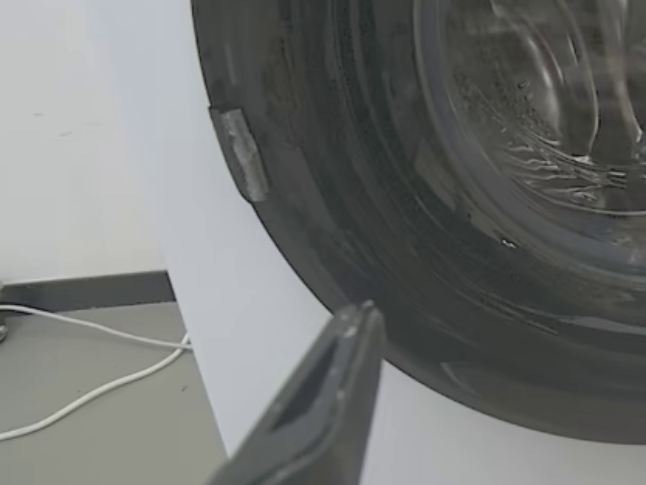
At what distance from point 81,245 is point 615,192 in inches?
38.55

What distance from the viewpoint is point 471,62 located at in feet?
1.368

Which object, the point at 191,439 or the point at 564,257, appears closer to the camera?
the point at 564,257

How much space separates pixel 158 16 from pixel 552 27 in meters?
0.203

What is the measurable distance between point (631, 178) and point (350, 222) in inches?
7.07

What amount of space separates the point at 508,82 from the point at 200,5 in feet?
0.548

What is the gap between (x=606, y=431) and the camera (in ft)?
1.479

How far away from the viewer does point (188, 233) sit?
0.462 metres

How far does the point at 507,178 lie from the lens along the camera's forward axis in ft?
1.442

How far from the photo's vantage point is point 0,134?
1197 millimetres

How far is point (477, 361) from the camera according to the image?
44.6cm

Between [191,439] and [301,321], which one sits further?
[191,439]

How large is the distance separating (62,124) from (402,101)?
86.6 centimetres

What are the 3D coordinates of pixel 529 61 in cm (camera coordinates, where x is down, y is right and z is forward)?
(-10.6, 11.6, 43.0)

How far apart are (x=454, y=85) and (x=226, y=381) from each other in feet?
0.788

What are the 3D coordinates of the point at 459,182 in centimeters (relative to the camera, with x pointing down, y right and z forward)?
(-3.5, 7.5, 42.8)

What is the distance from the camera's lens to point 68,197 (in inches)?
48.76

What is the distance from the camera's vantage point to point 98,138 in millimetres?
1169

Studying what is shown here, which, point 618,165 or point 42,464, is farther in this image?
point 42,464

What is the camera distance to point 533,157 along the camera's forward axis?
0.446 meters

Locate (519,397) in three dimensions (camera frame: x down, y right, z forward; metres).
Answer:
(0.095, 0.117, 0.451)
